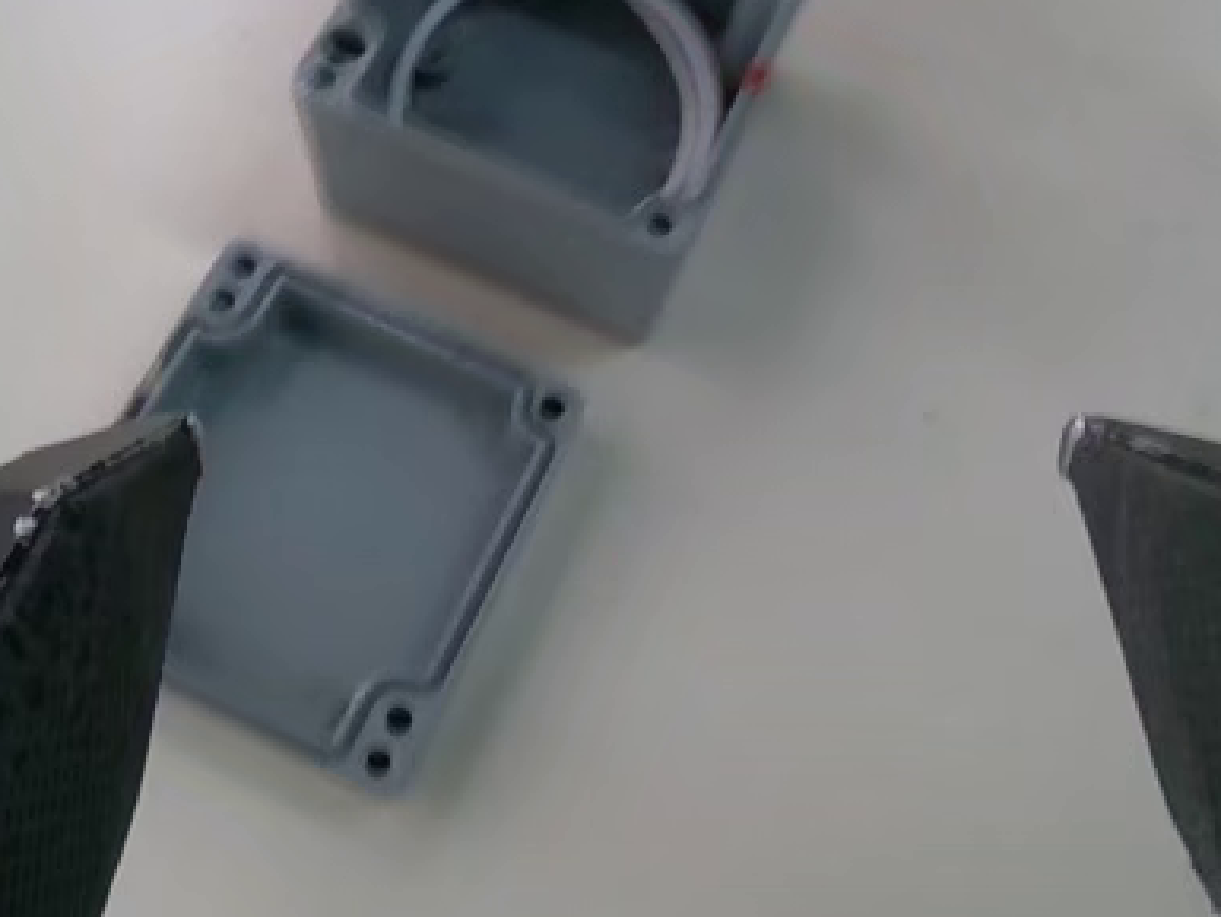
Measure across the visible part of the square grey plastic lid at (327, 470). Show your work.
True span ≈ 7.4 cm
Edge pixels: (216, 710), (399, 316)
Span in the image = √((399 - 216)² + (710 - 316)²) = 434 px
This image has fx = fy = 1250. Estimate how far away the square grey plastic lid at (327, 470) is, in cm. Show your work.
Depth = focal length × true span / span in the image = 1250 × 7.4 / 434 = 21.3 cm
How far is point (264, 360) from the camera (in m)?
0.23
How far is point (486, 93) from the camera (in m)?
0.25
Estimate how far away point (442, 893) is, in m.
0.20
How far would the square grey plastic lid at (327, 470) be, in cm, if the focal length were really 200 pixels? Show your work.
Depth = focal length × true span / span in the image = 200 × 7.4 / 434 = 3.4 cm
